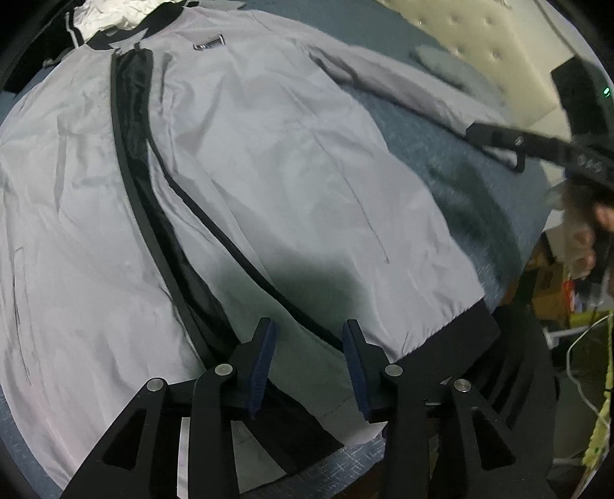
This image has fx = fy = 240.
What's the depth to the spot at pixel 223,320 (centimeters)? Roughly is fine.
13cm

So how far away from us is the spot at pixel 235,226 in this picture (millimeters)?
142mm

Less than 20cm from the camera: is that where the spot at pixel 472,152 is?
no

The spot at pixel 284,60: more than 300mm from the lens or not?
no

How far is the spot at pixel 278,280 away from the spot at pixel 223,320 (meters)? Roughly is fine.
0.04m

